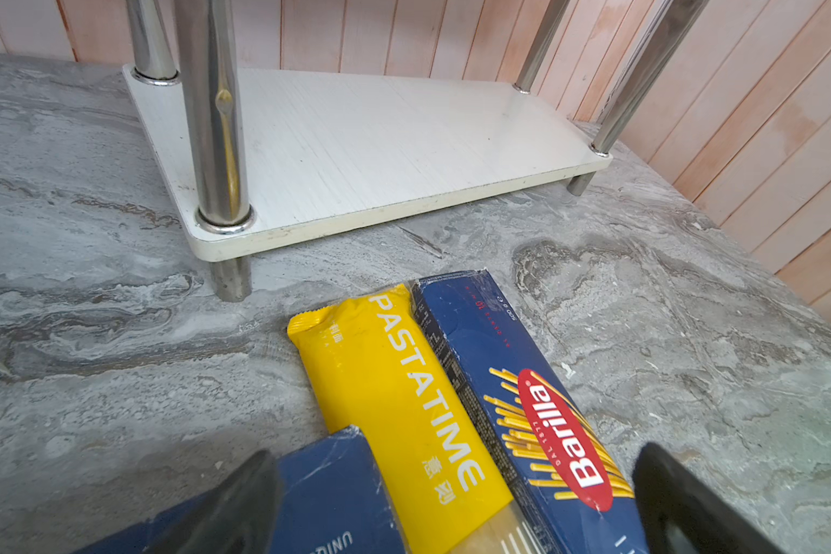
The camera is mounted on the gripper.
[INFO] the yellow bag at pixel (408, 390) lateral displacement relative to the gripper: left: 0.026m
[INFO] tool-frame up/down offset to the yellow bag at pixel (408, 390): down: 0.076m
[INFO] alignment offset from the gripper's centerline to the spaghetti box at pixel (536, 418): right: 0.052m and down: 0.096m
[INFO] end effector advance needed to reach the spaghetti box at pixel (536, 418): 0.098m
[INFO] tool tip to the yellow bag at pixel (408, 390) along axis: 0.101m
